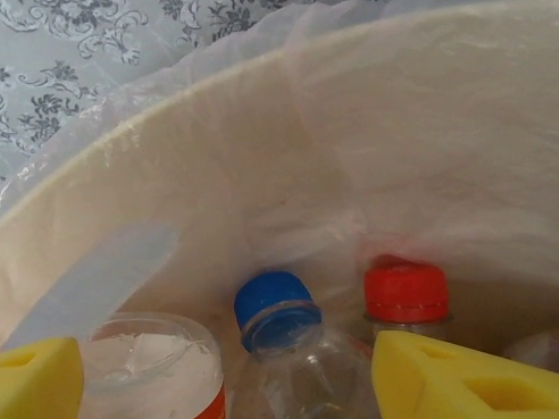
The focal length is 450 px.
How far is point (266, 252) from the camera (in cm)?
17.0
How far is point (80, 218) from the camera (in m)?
0.12
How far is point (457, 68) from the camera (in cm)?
10.3
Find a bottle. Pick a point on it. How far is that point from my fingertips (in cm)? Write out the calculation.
Where the fingertips would meet: pixel (226, 355), depth ≈ 9.3 cm
Bottle: pixel (406, 294), depth ≈ 16.3 cm
Ahead = object depth - fingertip depth = 16.3 - 9.3 = 7.0 cm
Right of the fingertips ≈ 6.7 cm
Down from the fingertips ≈ 0.4 cm
Distance = sqrt(ahead^2 + right^2 + down^2) = sqrt(7.0^2 + 6.7^2 + 0.4^2) = 9.7 cm
